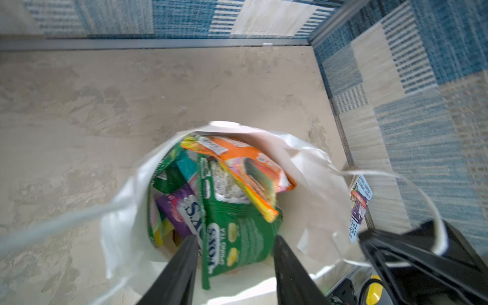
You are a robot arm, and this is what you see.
Q1. To push the orange packet at column 260, row 176 toward the purple packet at column 178, row 204, should I put my hand on the right or left side of the orange packet at column 260, row 176, as seen from the camera?
A1. right

Q2. After mirroring the image top-to-bottom, on which side of the gripper, right or left, would the purple packet at column 178, row 204 sit?
A2. left

